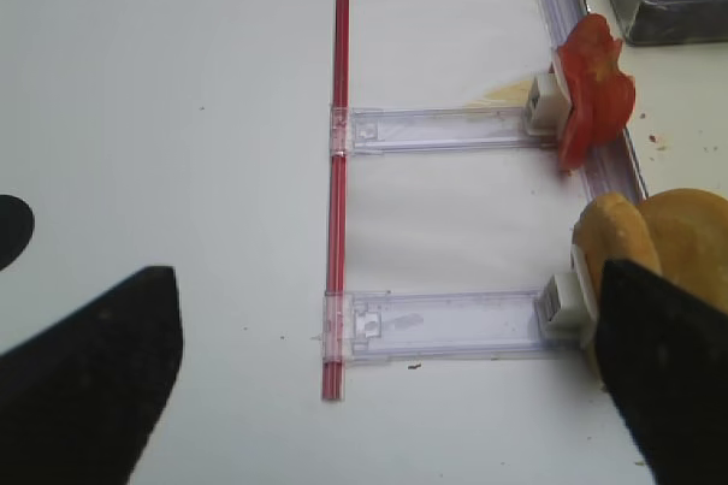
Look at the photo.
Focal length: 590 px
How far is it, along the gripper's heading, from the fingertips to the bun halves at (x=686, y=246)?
14.3 centimetres.

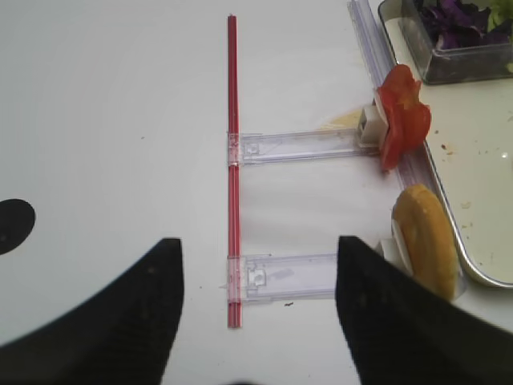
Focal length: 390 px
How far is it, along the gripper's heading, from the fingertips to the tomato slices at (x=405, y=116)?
24.7 centimetres.

